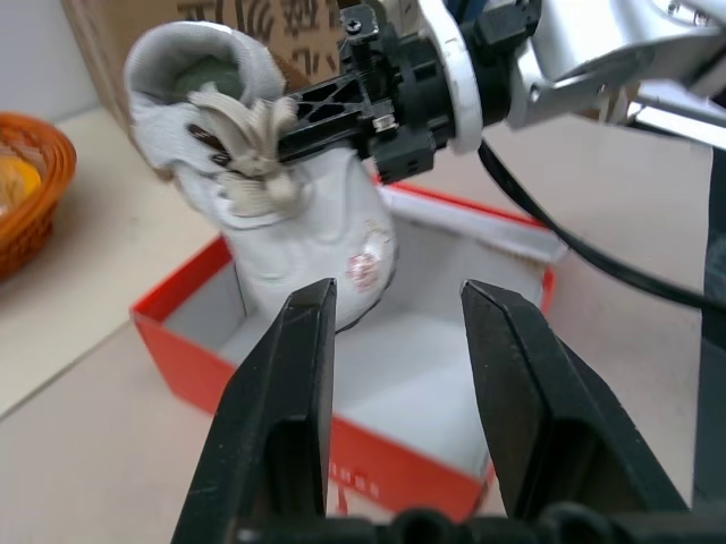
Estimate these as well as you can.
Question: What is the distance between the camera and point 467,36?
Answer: That's 178 millimeters.

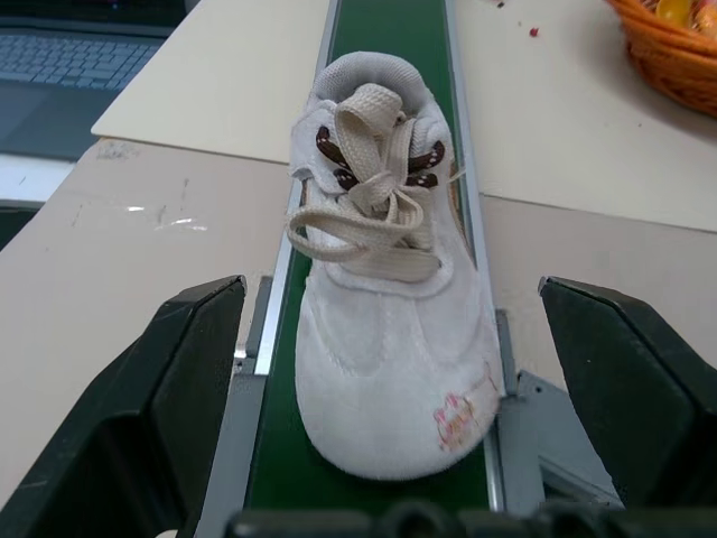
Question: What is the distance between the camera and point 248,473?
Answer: That's 139 millimeters.

